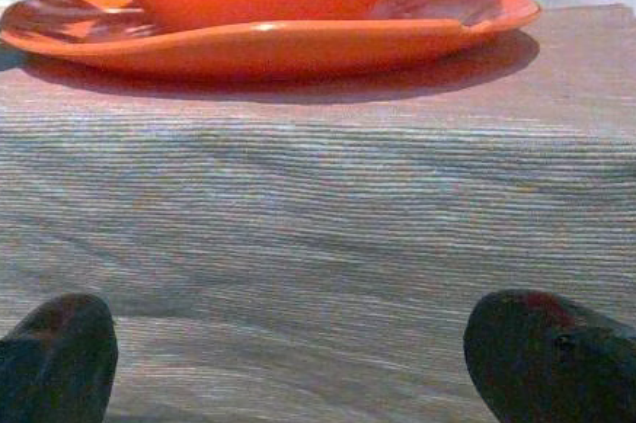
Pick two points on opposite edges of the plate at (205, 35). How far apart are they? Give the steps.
Actual size ≈ 17.5 cm
Edge pixels: (8, 43), (527, 23)
Size in the image = √((527 − 8)² + (43 − 23)²) = 519 px
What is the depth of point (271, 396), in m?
0.208
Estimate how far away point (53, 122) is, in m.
0.176
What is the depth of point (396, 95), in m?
0.166
